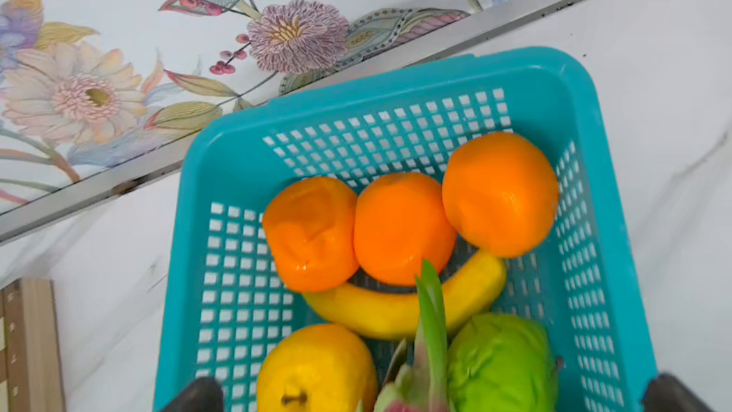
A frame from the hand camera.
Someone told to hand over the left one of the banana and the green fruit at (499, 360), as seen in this photo, gives the banana. Was that wrong?

no

After swapping the positions of the orange at (499, 183) and the banana in an editor, which side of the orange at (499, 183) is the banana on, right or left?

right

